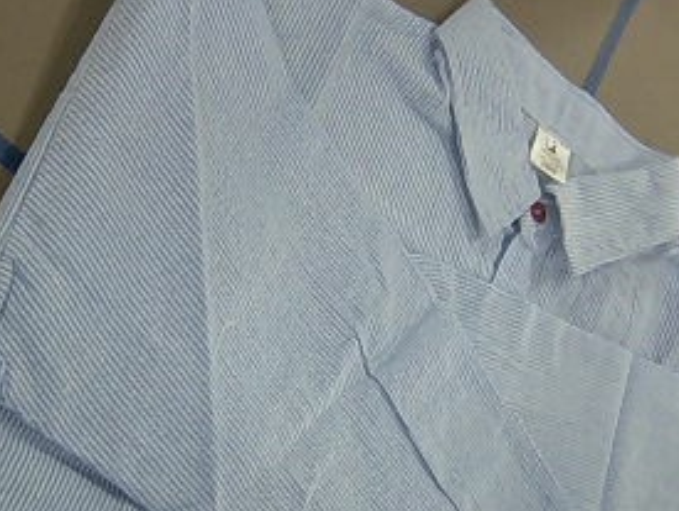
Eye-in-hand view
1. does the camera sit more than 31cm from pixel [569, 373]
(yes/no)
Yes
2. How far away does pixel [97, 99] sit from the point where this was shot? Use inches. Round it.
Approx. 19in
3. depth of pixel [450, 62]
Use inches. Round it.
Approx. 24in
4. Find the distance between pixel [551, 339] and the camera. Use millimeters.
Approx. 627mm
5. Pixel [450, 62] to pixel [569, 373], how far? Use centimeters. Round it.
Approx. 18cm
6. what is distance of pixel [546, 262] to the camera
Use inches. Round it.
Approx. 25in
